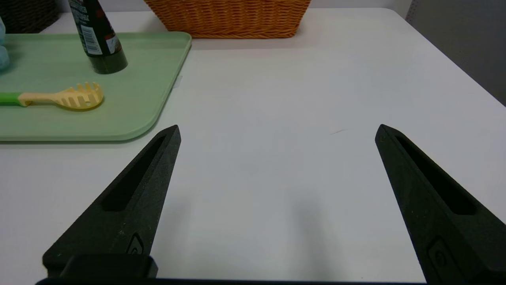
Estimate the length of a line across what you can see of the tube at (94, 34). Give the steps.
True size: about 4.3 cm
Endpoints: (81, 40), (112, 28)
Size in pixels = sqrt((112 - 81)^2 + (40 - 28)^2) = 33 px
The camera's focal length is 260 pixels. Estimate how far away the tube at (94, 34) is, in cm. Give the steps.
Distance = focal length * true size / size in pixels = 260 * 4.3 / 33 = 33.9 cm
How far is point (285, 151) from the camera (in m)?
0.253
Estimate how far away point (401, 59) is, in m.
0.389
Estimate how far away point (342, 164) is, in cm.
23.9
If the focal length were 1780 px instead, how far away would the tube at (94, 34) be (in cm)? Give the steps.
Distance = focal length * true size / size in pixels = 1780 * 4.3 / 33 = 231.9 cm
